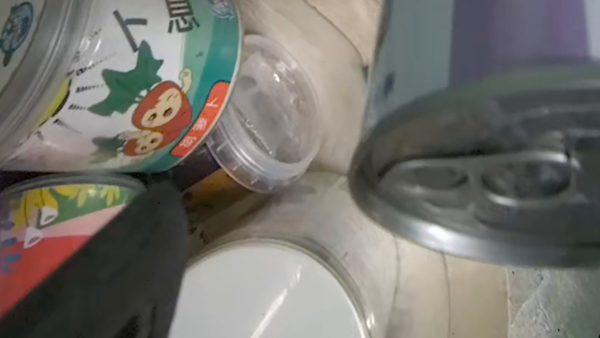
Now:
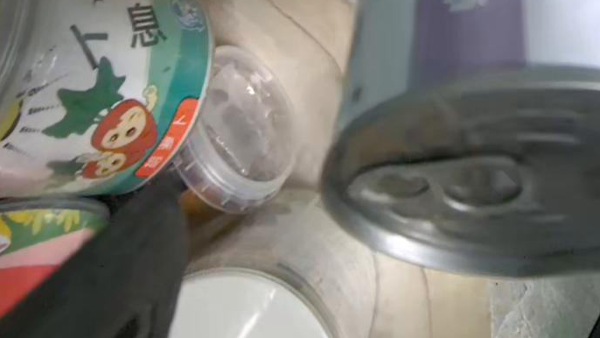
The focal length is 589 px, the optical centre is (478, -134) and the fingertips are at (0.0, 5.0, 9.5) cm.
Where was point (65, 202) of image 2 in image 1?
[106, 178]
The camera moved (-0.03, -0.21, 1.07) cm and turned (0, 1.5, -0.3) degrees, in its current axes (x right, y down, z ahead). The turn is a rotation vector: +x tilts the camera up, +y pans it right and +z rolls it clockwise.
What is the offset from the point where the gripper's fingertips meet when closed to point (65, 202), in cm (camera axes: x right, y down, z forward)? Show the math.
Match in image 1: (106, 178)
Lens distortion: small
Corrected for the turn = (106, 178) rotated by (0, -1.5, 0.3) degrees = (82, 181)
Parallax in y = 181 - 202 = -21 px
Pixels from centre = 181 - (-134) = 315 px
Depth = (focal length * move down - pixels from centre * move ahead) / parallax = (589 * (-0.21) - 315 * 1.07) / (-21) = (-123.69 - 337.05) / (-21) = -460.74 / (-21) = 21.9 cm
Right of the camera ~ -15.4 cm
Down from the camera ~ 11.7 cm
Offset = (right, down, depth) - fingertips = (-15.4, 11.7, 21.9) - (0.0, 5.0, 9.5) = (-15.4, 6.7, 12.4) cm
If I closed now, would that point be between the fingertips? no
